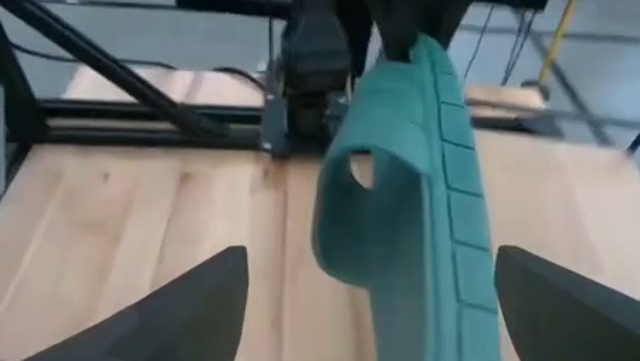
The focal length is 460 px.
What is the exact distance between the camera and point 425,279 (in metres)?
0.161

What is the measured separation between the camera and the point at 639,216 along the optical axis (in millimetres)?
393

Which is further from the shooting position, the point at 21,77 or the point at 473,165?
the point at 21,77

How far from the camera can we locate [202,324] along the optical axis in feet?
0.252

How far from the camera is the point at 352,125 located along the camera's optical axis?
0.203 meters

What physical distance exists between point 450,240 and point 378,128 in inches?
2.31

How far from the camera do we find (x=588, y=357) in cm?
7.3

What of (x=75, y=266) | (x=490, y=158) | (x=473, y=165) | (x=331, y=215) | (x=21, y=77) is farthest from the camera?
(x=21, y=77)

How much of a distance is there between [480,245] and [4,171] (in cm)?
59.0

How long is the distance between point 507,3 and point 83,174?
2.394 ft

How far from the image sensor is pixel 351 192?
22.6 cm

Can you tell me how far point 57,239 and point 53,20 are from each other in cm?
23.8

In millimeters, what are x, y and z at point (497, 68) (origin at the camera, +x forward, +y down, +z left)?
(2477, -611, -975)

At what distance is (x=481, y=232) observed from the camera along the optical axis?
0.567ft

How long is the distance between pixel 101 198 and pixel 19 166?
0.125 meters

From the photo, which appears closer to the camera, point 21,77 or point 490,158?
point 490,158

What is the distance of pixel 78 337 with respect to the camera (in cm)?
6.4

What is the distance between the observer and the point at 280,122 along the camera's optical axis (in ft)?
2.088

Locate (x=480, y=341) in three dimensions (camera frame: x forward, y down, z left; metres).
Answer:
(0.147, 0.052, -0.052)

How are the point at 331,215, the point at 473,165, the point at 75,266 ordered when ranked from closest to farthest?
the point at 473,165 < the point at 331,215 < the point at 75,266

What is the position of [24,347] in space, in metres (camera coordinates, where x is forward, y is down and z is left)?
(0.431, 0.155, 0.274)

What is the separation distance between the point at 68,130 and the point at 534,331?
0.658 metres

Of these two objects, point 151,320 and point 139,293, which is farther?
point 139,293
